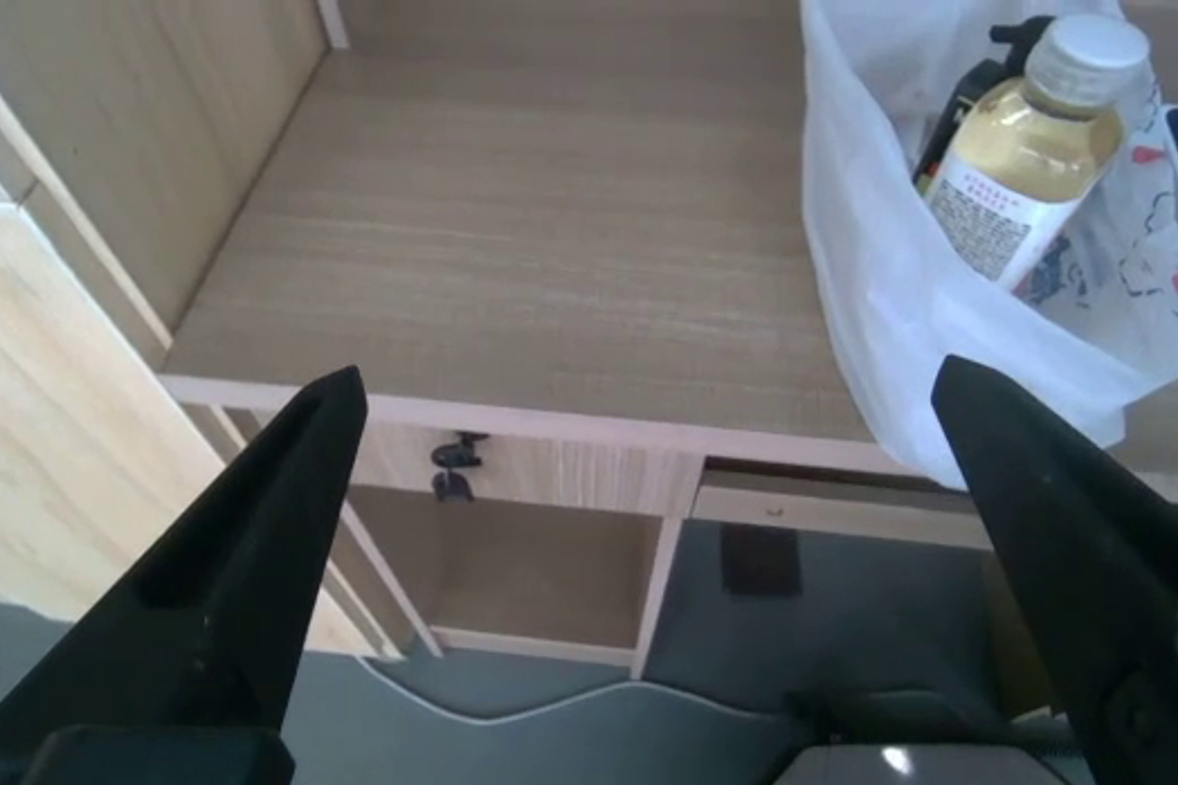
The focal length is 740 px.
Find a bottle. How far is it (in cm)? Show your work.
Location: (1039, 136)
Edge pixels: (985, 97), (1096, 178)
Apparent span = sqrt((1096 - 985)^2 + (178 - 97)^2) = 137 px
Real span ≈ 5.9 cm
Distance from the camera = focal length * real span / apparent span = 740 * 5.9 / 137 = 31.9 cm
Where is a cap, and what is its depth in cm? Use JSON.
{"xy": [1089, 55], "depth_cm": 28.6}
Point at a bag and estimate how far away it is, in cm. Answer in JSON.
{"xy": [1024, 338], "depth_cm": 30.3}
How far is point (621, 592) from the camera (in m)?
0.954
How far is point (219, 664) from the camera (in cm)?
8.1
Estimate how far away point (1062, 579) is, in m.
0.096
